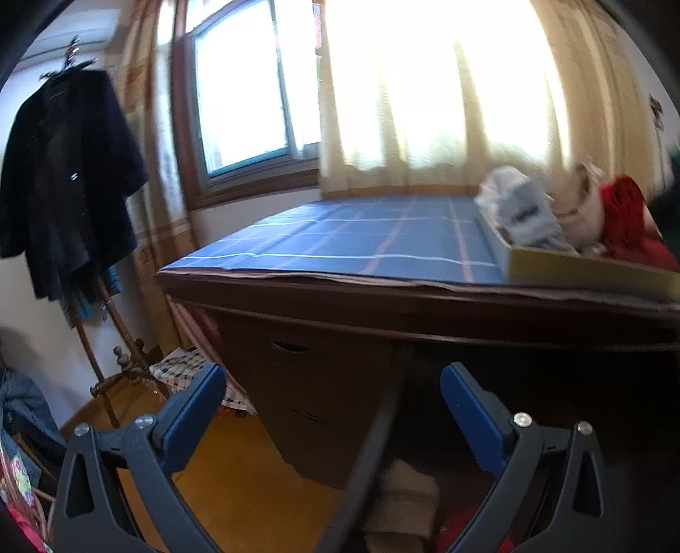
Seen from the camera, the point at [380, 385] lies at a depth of 319mm.
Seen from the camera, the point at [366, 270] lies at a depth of 230mm.
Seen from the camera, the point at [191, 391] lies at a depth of 80mm.
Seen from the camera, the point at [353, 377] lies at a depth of 332mm.
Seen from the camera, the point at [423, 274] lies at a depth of 208mm.
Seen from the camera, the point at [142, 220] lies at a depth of 1003mm.
